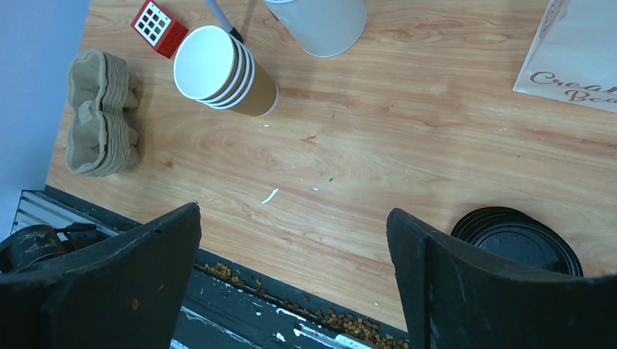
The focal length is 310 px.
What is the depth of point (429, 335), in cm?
9.6
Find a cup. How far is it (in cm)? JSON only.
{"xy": [207, 56], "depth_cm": 35.8}
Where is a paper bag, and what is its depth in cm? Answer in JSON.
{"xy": [568, 72], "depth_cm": 27.1}
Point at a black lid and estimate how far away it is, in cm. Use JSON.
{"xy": [498, 229], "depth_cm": 27.7}
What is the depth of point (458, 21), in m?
0.38
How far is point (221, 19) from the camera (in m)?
0.47
